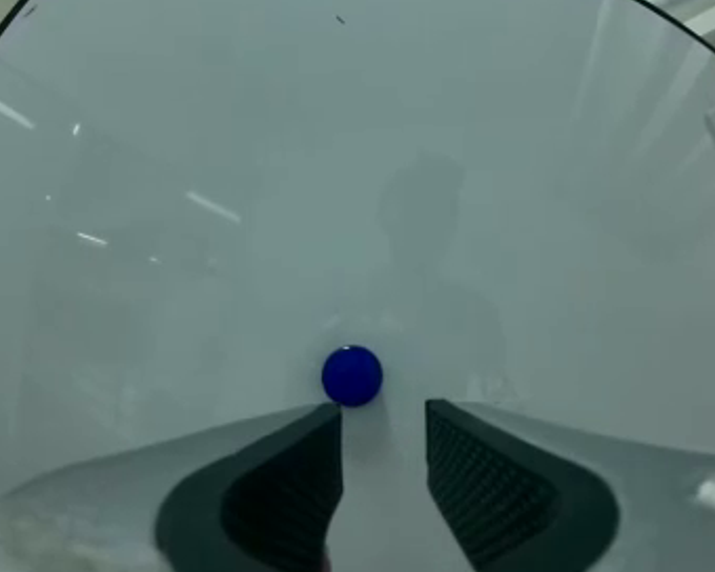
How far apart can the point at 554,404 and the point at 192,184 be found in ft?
0.80

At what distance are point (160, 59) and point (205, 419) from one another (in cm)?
24.1

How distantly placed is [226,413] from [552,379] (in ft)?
0.58

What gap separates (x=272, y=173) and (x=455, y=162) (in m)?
0.11

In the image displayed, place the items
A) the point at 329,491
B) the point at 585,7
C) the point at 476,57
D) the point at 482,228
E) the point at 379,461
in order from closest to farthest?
the point at 329,491, the point at 379,461, the point at 482,228, the point at 476,57, the point at 585,7

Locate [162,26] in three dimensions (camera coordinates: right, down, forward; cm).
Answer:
(-16.1, -20.2, 18.1)

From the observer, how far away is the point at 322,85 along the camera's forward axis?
182 mm

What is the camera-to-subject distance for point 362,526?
148mm

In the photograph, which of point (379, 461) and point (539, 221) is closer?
point (379, 461)

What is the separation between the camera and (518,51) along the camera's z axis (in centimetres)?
20.4

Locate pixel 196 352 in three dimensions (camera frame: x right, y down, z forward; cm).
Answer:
(-8.2, 3.5, 15.4)

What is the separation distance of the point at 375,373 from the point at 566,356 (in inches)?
4.55

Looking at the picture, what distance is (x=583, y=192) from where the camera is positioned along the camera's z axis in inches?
7.37

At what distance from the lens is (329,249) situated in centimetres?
16.7

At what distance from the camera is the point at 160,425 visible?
0.483 ft

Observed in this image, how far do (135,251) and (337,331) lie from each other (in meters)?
0.12

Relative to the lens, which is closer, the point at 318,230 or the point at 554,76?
the point at 318,230

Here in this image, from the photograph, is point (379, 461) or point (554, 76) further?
point (554, 76)

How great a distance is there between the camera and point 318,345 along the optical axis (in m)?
0.16

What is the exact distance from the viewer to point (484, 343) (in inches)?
6.55

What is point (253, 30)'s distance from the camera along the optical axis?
0.18 meters

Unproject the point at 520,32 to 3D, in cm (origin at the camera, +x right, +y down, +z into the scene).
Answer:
(14.7, -22.5, 20.9)

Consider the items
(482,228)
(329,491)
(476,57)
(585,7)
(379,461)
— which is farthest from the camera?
(585,7)
